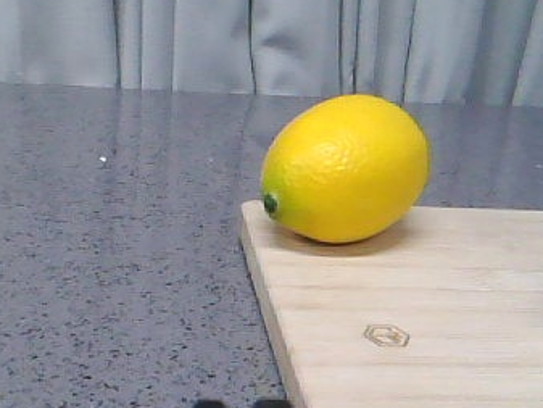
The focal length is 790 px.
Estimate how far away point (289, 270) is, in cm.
35.1
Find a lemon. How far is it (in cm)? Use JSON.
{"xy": [345, 170], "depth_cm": 34.8}
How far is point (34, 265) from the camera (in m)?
0.379
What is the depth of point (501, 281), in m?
0.361
